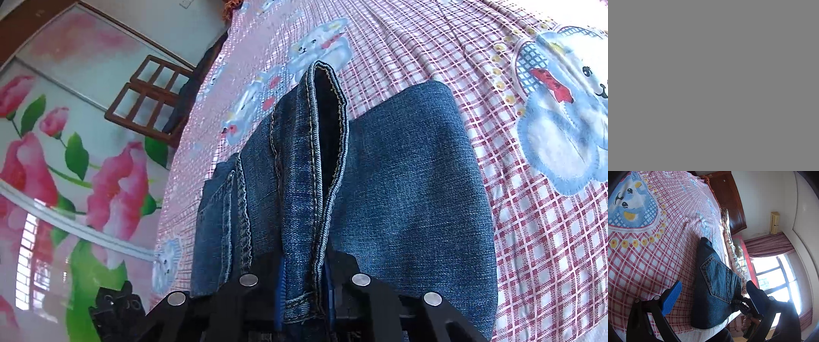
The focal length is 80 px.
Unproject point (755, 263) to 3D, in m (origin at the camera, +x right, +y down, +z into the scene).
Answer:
(1.323, 0.130, 2.330)

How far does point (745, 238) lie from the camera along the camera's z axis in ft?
8.64

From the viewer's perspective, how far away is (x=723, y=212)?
147.0 centimetres

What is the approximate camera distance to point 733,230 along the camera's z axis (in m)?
2.24

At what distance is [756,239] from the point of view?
261.0cm

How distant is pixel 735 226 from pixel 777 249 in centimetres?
159.1

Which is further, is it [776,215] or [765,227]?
[765,227]

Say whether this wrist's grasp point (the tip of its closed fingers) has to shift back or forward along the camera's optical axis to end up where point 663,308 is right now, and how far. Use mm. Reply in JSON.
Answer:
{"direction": "back", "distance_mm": 75}

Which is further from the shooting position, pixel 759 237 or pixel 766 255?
pixel 759 237

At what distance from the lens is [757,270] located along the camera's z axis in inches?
86.66

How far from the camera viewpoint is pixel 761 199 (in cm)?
143.2

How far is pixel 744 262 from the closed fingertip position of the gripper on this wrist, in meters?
1.80

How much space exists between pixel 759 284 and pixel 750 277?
0.82 meters

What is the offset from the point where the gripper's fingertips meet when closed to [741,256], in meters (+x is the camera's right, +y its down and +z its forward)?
(0.686, -0.108, 1.761)

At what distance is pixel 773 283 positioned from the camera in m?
1.80

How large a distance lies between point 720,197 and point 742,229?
1.20 meters

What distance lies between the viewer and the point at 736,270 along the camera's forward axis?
963mm

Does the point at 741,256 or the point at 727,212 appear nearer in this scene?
the point at 727,212

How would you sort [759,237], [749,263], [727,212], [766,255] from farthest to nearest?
[759,237] → [766,255] → [749,263] → [727,212]

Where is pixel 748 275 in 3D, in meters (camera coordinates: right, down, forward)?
(0.760, 0.353, 1.579)

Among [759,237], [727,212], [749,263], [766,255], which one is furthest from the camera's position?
[759,237]

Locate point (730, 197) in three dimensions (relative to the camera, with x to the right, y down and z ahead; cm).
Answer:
(39.6, -143.7, 143.9)

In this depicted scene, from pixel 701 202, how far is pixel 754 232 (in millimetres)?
2567

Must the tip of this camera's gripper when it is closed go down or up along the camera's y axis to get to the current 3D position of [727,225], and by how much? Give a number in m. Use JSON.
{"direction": "up", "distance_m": 0.660}

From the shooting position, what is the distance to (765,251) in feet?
7.12

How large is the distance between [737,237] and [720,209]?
1.11 m

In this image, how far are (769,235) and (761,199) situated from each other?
1.47 m
